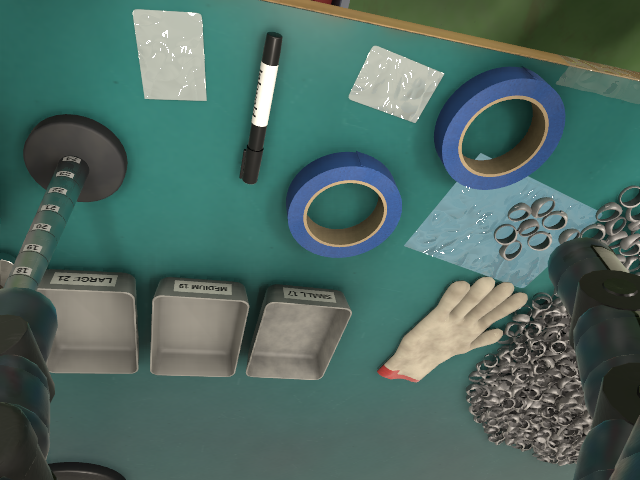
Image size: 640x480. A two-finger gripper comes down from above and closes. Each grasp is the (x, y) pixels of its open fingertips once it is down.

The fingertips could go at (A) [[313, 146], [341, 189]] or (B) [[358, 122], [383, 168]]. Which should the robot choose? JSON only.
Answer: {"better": "A", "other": "finger_hits_object"}

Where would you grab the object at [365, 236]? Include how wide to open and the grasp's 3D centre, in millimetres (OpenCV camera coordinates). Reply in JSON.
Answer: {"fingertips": [[277, 220], [318, 209]], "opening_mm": 43, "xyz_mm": [-22, -25, 502]}

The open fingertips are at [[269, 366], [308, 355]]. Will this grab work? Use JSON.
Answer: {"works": false, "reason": "slips"}

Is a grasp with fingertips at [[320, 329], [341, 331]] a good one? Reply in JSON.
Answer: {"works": true}

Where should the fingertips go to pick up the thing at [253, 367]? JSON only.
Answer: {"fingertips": [[313, 331], [344, 337]]}

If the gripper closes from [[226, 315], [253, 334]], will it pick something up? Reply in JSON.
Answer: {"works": true}

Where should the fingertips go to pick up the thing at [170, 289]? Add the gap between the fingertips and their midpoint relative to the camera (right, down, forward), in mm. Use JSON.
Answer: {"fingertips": [[233, 302], [254, 305]], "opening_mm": 25, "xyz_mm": [-87, 74, 573]}

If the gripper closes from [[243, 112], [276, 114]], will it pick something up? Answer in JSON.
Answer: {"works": true}

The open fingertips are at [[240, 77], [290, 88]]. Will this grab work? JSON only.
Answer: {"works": true}

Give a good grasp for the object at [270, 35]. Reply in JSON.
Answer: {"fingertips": [[239, 108], [280, 116]]}

